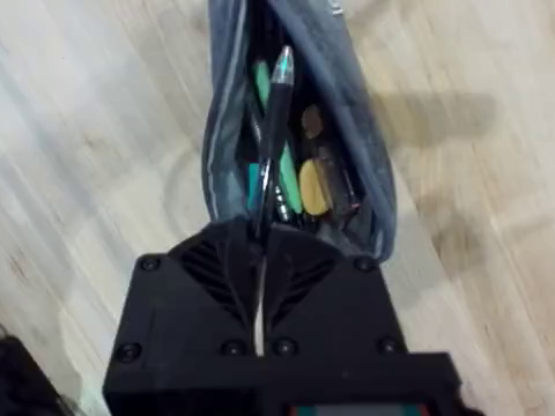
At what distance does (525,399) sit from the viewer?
15.09 inches

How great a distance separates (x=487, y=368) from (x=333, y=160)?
23.5 cm

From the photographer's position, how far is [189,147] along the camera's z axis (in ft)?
1.10

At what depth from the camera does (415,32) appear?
307 mm

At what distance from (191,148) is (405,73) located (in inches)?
6.78

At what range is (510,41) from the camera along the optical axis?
0.31m

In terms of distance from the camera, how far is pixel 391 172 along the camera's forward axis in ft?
0.83

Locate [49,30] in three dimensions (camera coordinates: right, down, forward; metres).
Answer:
(-0.177, -0.138, 0.316)

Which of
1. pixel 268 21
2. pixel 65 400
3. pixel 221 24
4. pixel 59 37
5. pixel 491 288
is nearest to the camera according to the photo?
pixel 268 21

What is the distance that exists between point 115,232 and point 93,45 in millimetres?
153

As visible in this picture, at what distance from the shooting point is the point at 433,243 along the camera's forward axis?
1.144 ft

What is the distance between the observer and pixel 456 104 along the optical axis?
320 mm

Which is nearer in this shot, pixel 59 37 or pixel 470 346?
pixel 59 37

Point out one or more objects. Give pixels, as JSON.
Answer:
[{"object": "slim dark pen", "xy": [272, 138]}]

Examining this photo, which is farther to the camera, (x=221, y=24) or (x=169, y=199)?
(x=169, y=199)

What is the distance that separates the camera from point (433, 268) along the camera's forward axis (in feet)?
1.16

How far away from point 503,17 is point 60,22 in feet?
1.07

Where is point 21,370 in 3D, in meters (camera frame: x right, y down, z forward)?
(-0.242, 0.154, 0.389)
